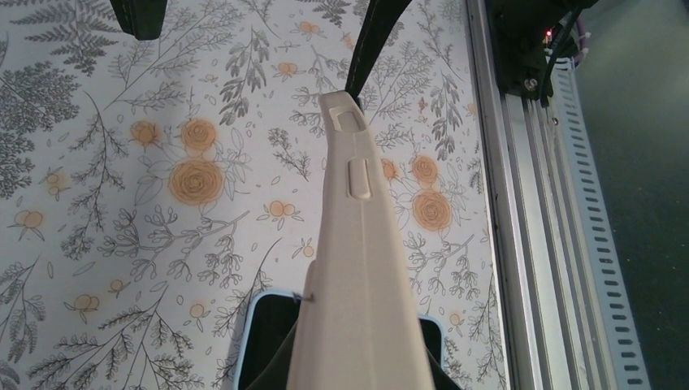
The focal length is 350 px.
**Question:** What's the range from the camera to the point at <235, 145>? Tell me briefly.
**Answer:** That's 29.0 cm.

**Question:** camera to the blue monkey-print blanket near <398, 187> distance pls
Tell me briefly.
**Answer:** I'd need a view that shows the blue monkey-print blanket, and this one doesn't.

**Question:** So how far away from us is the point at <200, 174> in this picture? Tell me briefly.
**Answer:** The camera is 27.4 cm from the point at <200, 174>.

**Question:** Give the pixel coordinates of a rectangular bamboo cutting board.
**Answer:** I can't answer that: there isn't a rectangular bamboo cutting board in the photo.

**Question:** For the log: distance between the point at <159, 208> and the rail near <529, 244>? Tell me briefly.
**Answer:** Somewhere around 32.8 cm.

